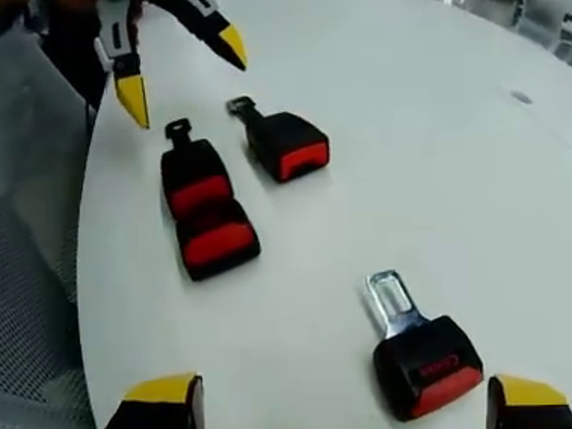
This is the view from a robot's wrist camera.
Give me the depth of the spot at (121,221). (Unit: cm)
25.7
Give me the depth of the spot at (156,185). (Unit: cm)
28.6
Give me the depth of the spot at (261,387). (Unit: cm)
16.3
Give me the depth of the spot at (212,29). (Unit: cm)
26.7
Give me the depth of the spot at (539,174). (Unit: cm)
29.0
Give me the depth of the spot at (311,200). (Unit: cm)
26.1
